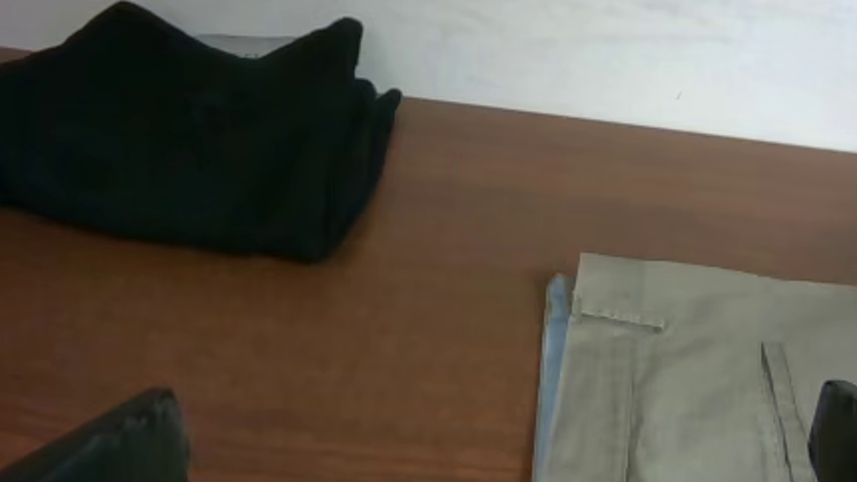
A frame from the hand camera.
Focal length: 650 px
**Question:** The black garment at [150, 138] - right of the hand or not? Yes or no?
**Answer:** no

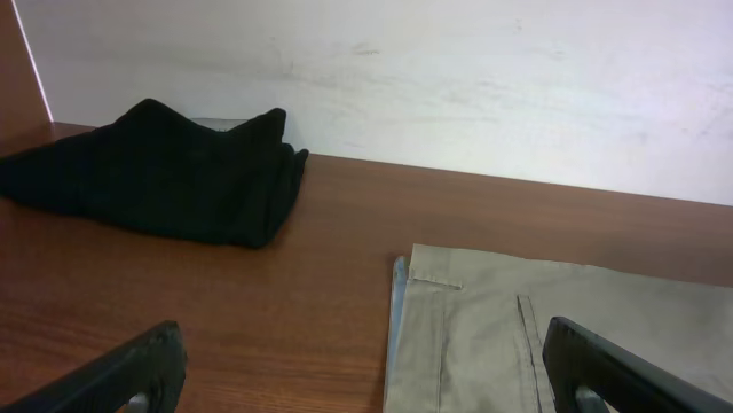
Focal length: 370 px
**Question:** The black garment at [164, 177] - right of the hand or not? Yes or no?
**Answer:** no

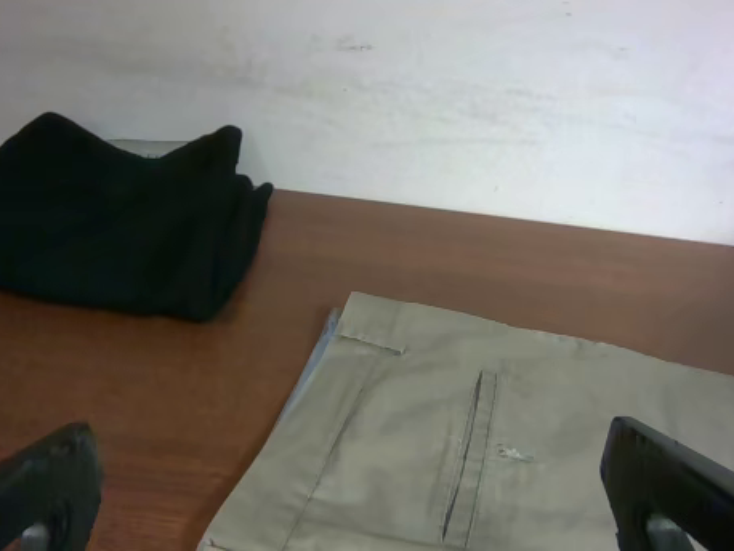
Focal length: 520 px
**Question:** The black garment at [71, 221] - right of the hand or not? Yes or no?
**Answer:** no

